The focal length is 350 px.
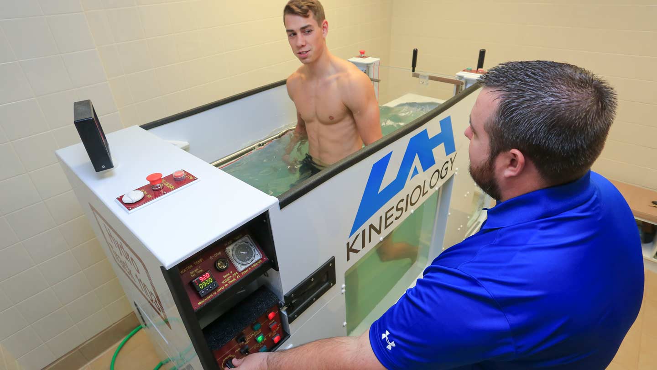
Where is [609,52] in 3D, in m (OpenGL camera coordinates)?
(2.09, 0.99, -2.59)

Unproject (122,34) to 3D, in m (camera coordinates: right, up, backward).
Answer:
(-1.09, 0.79, -1.83)

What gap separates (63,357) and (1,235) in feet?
2.72

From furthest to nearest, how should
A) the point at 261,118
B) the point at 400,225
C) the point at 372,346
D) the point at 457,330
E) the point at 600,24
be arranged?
the point at 600,24 → the point at 261,118 → the point at 400,225 → the point at 372,346 → the point at 457,330

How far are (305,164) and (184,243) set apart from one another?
127 centimetres

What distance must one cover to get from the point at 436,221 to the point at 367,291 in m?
0.66

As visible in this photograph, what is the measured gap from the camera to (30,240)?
1.64 m

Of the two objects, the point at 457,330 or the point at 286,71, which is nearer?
the point at 457,330

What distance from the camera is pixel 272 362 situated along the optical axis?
0.99 metres

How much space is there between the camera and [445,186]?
200cm

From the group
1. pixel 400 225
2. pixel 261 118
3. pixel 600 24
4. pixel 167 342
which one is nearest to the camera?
pixel 167 342

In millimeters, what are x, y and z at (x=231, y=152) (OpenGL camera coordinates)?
(-551, 182, -1967)

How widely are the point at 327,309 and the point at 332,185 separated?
1.80 ft

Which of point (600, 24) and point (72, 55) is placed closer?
point (72, 55)

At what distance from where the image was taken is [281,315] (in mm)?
1146

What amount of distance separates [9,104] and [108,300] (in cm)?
117

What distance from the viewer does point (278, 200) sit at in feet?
3.03

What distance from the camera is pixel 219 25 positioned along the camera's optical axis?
221 cm

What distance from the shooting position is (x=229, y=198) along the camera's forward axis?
930 mm

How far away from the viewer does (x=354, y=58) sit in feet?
7.70

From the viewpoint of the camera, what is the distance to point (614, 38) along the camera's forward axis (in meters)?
2.55

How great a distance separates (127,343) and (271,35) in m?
2.24

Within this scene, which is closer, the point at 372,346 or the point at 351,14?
the point at 372,346
